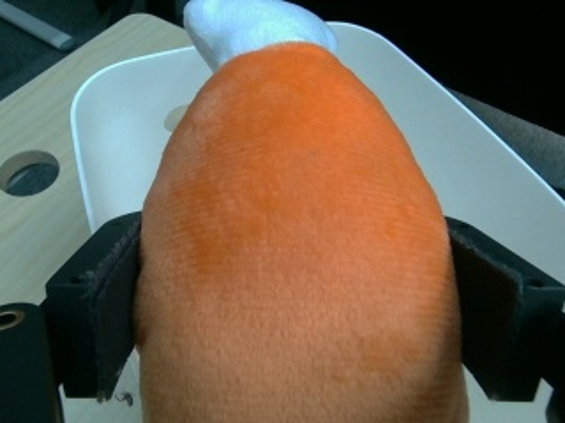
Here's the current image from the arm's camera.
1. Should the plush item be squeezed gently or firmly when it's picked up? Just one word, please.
Gently
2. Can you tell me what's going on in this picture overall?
A soft orange plush object with a white end, shaped a bit like a drumstick, fills the middle of the view between two black gripper jaws. Behind it is a white plastic container beside a light wooden surface with a round hole in it. The background beyond that is mostly dark.
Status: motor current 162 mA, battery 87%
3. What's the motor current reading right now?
It's 162 mA.
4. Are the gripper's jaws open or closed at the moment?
The jaws are open, spread wide on either side of a plush object.
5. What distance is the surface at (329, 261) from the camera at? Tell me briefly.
Maybe 7 cm.
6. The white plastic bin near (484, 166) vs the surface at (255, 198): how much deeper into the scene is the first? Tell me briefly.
I'd say 14 cm.
